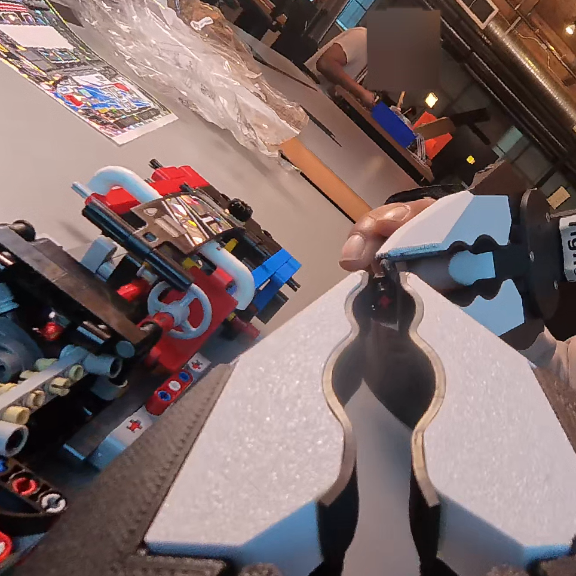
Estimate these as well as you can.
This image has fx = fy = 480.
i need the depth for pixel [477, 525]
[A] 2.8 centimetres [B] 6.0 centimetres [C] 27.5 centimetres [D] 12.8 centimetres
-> B
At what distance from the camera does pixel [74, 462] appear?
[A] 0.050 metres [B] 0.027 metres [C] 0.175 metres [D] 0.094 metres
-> C
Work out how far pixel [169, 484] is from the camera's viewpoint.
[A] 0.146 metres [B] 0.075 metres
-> B
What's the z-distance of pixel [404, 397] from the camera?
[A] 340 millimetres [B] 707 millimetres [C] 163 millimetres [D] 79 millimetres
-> A
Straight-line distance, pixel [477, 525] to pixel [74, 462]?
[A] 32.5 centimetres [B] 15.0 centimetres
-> B
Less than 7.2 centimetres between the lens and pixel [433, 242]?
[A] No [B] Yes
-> A
